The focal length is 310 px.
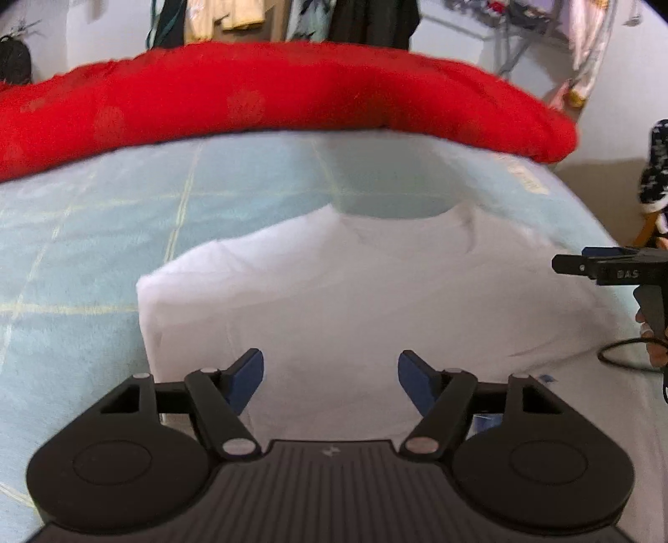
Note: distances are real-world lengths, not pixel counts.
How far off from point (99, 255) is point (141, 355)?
121 mm

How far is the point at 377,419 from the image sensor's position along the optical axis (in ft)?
0.548

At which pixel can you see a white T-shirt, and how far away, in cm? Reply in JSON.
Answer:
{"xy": [368, 301], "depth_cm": 22.9}

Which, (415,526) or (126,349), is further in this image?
(126,349)

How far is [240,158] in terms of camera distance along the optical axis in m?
0.359

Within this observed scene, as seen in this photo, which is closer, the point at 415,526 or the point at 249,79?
the point at 415,526

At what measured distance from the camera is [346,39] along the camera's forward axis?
3.310ft

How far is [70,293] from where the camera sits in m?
0.190

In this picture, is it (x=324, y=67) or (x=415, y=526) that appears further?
(x=324, y=67)

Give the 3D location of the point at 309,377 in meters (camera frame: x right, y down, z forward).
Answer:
(-0.013, 0.059, 0.182)

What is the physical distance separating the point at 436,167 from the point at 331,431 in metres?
0.392

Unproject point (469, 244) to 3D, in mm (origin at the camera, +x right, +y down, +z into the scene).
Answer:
(144, -36, 298)

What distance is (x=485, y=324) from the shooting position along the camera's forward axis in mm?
227

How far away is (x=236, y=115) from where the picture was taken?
382 millimetres

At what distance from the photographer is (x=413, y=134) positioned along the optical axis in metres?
0.505

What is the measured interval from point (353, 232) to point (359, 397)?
154mm

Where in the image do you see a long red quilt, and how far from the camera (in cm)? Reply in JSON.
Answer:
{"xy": [272, 96], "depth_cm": 38.4}

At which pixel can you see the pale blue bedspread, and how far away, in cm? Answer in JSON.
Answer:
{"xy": [105, 234], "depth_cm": 24.0}

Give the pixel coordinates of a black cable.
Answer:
(626, 355)

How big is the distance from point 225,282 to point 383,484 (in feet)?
0.657

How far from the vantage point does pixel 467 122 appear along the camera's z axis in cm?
49.1
